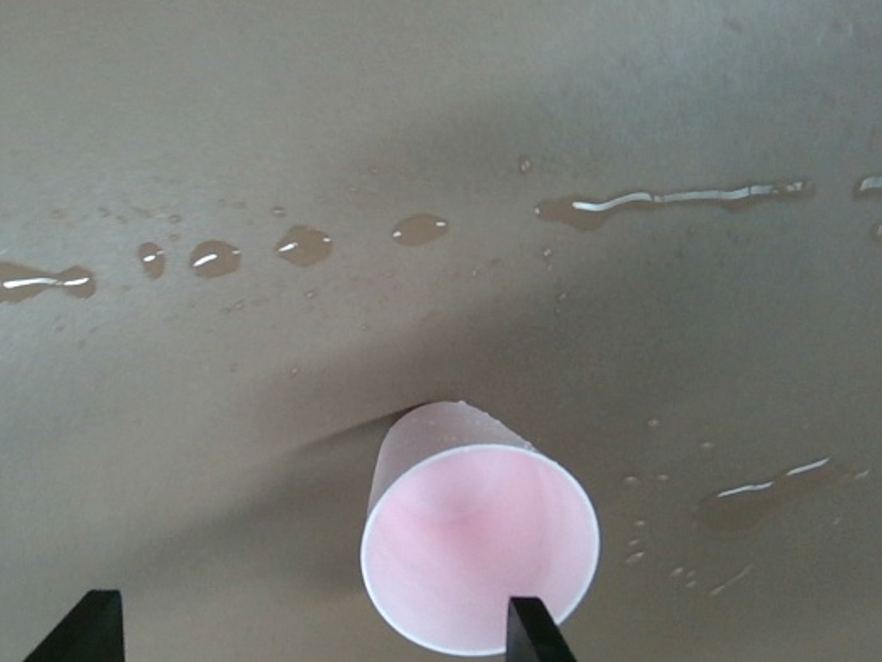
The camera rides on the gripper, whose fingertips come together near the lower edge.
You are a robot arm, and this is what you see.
How far is the pink cup from the end effector fingertips?
Options: 27.4 cm | 53.6 cm | 7.2 cm | 14.0 cm
14.0 cm
